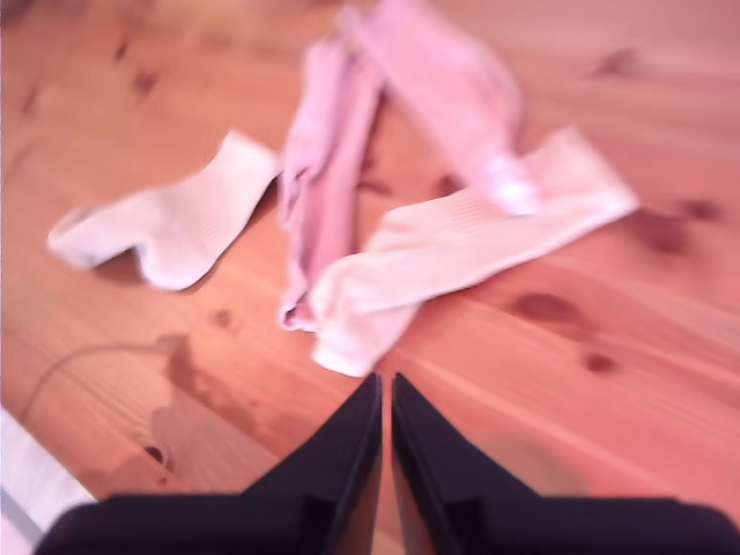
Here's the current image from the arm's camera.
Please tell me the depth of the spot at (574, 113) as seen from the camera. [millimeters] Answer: 359 mm
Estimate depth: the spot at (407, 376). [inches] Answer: 12.3 in
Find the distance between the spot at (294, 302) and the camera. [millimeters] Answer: 330 mm
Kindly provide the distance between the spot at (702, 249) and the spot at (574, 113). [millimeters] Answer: 126 mm
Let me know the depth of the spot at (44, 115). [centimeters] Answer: 56.3 cm
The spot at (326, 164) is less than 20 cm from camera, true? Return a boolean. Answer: false
